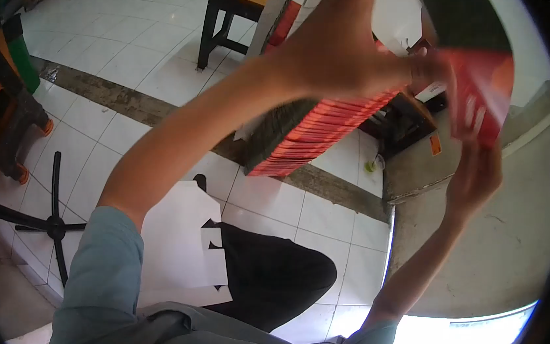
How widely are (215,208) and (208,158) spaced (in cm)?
27.5

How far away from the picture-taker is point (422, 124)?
77.9 cm

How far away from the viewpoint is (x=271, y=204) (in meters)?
0.764

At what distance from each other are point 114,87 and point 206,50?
47.4 cm

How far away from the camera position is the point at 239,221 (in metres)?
0.686

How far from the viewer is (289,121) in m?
0.437

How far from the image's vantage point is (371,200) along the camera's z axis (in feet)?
3.278

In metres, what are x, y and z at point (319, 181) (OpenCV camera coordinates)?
(0.198, 0.045, 0.894)

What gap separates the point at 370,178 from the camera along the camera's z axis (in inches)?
41.18

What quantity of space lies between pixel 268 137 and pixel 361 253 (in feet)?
2.385

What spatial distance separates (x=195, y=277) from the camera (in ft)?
1.481

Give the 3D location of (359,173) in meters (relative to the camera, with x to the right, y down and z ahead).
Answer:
(0.451, 0.013, 1.013)

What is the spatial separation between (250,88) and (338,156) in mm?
915

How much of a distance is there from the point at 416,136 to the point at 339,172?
0.497 m

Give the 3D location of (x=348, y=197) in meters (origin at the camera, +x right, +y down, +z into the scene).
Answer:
(0.362, 0.127, 0.939)

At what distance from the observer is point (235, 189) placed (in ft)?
2.394

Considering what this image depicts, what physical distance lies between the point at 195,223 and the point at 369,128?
1.112 meters

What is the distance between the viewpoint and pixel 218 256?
472 mm
